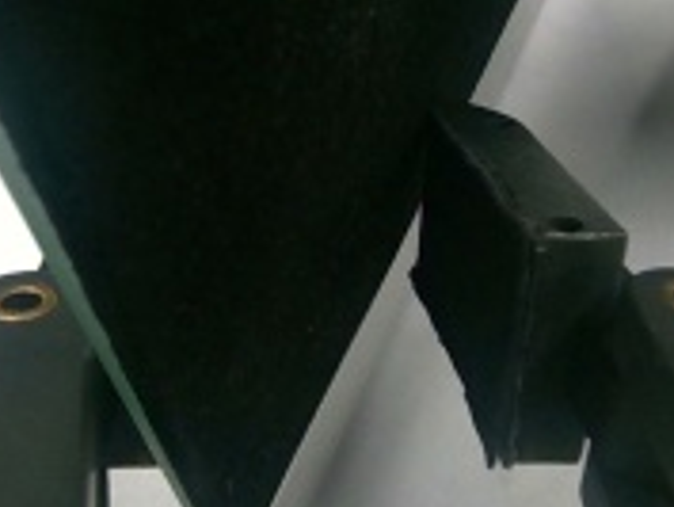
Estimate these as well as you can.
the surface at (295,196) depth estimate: 8.0 centimetres
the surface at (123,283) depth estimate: 6.0 centimetres
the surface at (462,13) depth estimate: 10.4 centimetres
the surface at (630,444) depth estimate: 7.9 centimetres
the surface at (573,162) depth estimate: 15.8 centimetres
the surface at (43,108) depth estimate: 4.7 centimetres
